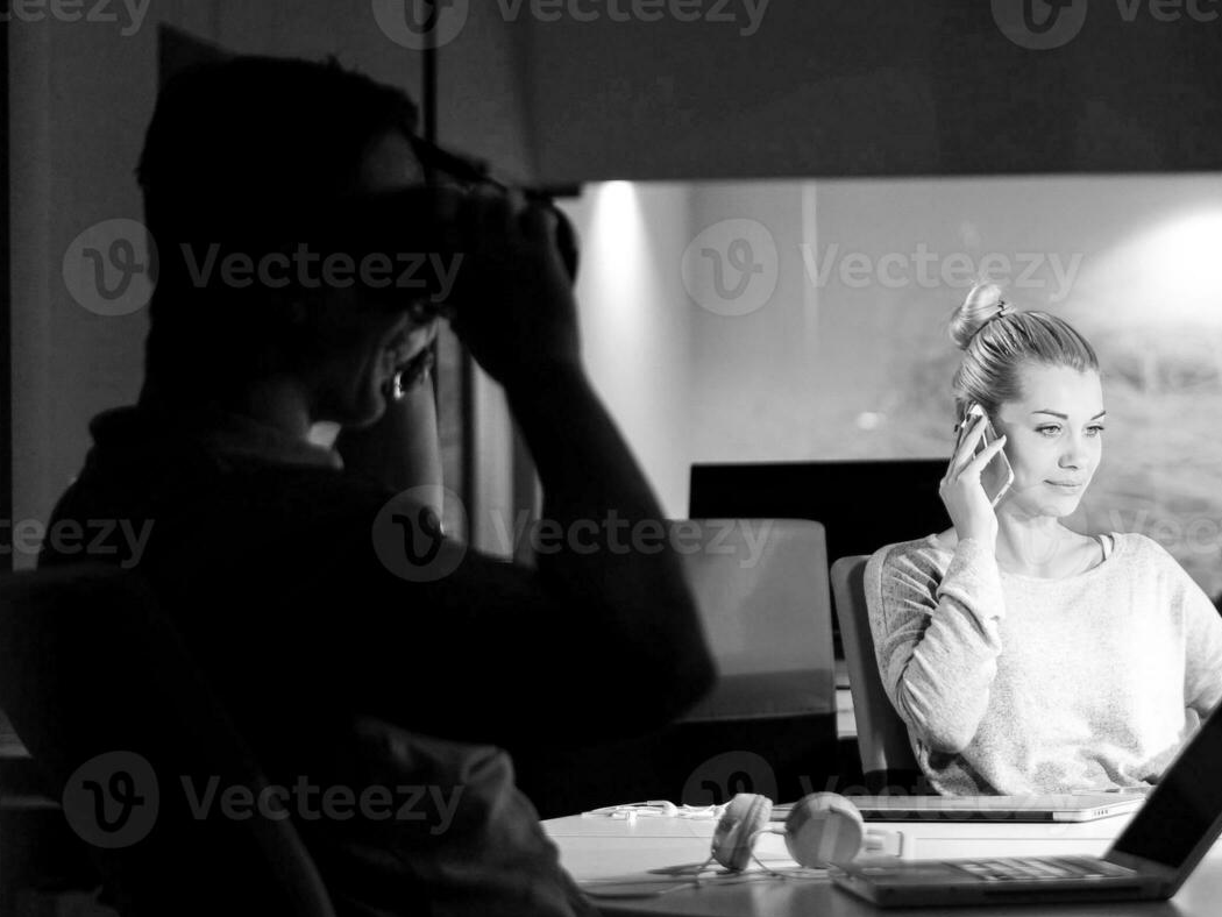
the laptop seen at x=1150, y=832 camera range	226.4 centimeters
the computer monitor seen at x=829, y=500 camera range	431.1 centimeters
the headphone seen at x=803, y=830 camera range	234.5 centimeters
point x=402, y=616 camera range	181.9 centimeters
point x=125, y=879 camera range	185.7 centimeters
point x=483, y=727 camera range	187.7 centimeters
